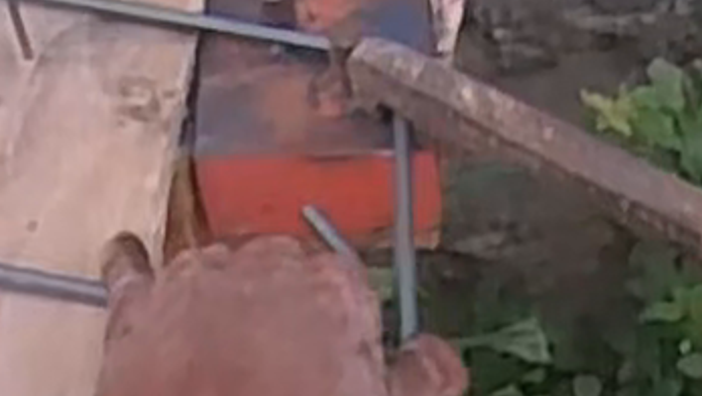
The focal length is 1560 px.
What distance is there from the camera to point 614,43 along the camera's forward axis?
1.733 m

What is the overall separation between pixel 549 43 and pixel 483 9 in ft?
0.276

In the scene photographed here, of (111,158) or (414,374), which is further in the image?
(111,158)

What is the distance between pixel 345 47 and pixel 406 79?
1.29 inches

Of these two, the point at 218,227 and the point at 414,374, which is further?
the point at 218,227

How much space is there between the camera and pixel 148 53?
59.8 centimetres

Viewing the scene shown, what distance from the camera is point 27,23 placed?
1.996 feet

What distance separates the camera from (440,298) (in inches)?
76.11

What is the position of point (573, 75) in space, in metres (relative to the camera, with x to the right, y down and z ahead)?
(0.251, -0.137, 1.746)

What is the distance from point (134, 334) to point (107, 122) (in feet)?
0.493

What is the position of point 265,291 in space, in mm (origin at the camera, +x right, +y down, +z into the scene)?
(-24, 26, 440)

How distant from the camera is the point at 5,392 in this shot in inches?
19.82

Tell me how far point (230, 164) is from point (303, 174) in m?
0.027

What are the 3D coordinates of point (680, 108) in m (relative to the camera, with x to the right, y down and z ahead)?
(0.302, -0.082, 1.420)

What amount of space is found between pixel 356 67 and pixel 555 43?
1.201m

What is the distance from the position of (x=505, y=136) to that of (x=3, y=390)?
185 millimetres

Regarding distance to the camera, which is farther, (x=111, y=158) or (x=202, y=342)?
(x=111, y=158)

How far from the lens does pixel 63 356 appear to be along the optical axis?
1.689ft

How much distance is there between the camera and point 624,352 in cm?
202.9

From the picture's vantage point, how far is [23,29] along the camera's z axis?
1.961 ft

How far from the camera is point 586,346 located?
80.65 inches
